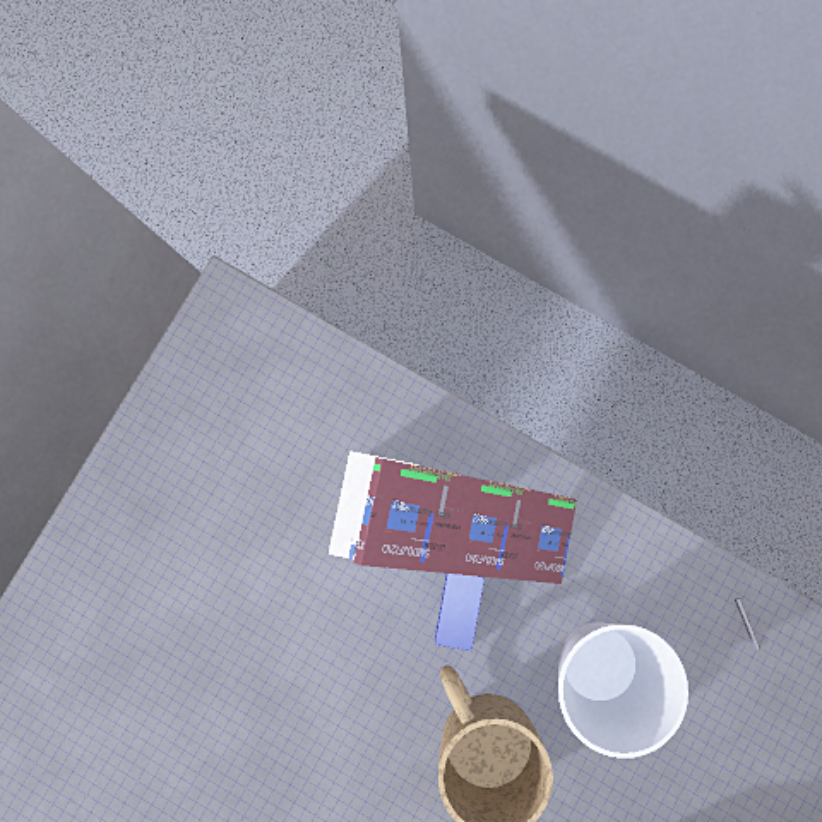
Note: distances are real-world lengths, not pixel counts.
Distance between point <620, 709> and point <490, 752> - 0.10 m
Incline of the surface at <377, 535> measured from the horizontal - 40°
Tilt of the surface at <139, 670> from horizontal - 0°
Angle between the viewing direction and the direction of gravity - 5°
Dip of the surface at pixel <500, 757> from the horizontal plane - 0°
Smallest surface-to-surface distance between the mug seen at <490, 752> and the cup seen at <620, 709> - 0.02 m
